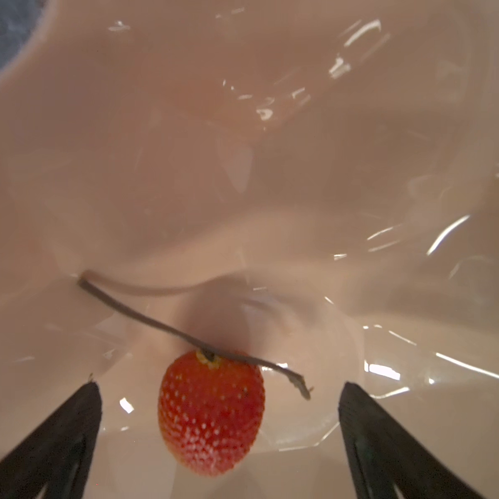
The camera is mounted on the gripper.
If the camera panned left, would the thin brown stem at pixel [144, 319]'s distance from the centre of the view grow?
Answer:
no
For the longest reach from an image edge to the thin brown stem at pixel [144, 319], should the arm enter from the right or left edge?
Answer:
right
